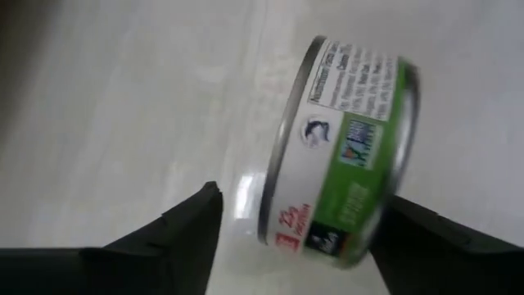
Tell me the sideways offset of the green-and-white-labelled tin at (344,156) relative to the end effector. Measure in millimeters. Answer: right: 11
